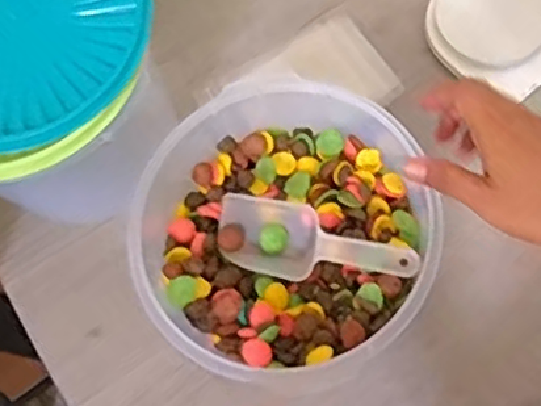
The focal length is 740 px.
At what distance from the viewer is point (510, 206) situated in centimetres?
42.1

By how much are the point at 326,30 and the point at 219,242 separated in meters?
0.288

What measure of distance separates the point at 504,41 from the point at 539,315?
10.30 inches

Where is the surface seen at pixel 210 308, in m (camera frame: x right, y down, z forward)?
(-0.041, 0.073, 0.548)

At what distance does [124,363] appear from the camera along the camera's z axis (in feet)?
2.269

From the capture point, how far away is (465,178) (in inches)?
17.32

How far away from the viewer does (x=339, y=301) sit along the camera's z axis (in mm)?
539

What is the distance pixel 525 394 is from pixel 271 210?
0.278 meters

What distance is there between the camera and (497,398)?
2.099 feet

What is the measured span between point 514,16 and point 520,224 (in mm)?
353

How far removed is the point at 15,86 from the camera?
56.9cm

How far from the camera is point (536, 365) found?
0.640 m

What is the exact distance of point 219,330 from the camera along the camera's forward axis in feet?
1.799

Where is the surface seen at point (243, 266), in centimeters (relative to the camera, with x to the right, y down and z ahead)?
(-1.8, 4.5, 56.4)

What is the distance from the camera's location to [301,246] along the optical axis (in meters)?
0.566

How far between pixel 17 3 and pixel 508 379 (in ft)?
1.671

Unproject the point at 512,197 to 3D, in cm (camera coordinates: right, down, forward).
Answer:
(14.1, -0.3, 41.9)

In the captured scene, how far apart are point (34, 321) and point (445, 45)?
461 millimetres
